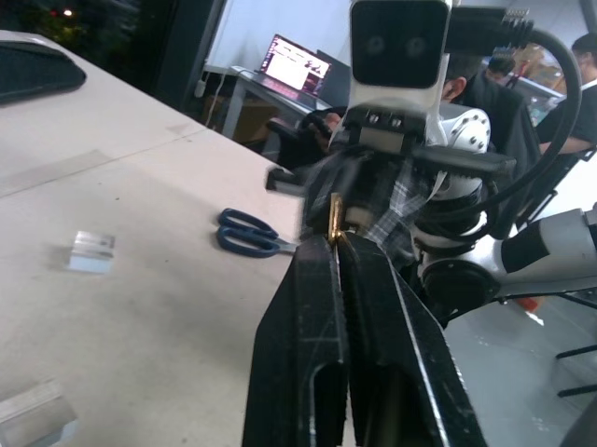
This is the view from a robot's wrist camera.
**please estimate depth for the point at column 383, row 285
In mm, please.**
69mm.

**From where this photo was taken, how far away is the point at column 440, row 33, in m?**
Approximately 0.144m.

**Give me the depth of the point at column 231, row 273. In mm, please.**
It's about 373mm away.

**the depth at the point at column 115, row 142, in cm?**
The point at column 115, row 142 sits about 48.5cm away.

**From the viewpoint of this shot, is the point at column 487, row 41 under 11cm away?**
No

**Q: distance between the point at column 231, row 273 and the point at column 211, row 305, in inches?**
About 2.2in, straight-line.

